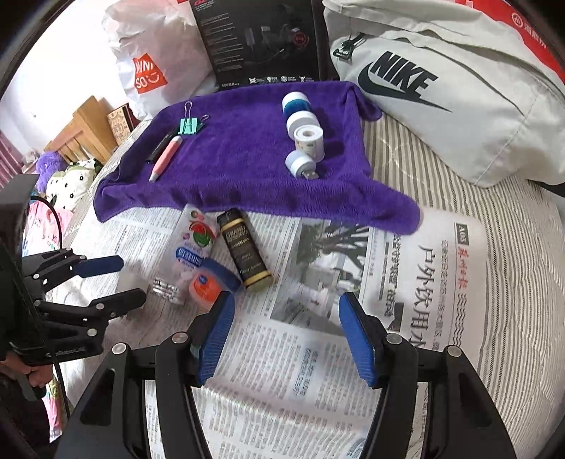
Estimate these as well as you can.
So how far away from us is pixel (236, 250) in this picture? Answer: 6.8 in
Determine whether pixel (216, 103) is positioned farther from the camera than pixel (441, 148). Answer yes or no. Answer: yes
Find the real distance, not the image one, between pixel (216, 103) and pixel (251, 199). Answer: 9.2 in
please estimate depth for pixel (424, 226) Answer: 6.3 in
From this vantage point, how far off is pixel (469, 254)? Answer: 5.4 in
